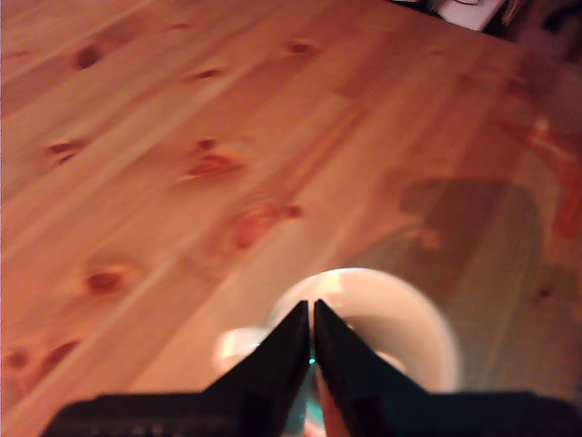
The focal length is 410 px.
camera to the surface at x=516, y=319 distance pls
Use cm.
Looks like 28.6 centimetres.
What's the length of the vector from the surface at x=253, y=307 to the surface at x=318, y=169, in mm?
They're about 141 millimetres apart.
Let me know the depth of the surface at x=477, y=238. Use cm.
The camera is 32.5 centimetres from the surface at x=477, y=238.
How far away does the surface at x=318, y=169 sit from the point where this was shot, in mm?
Estimated at 363 millimetres.
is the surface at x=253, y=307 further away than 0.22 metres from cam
Yep
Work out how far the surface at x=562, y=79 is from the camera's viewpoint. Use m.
0.458 metres from the camera.
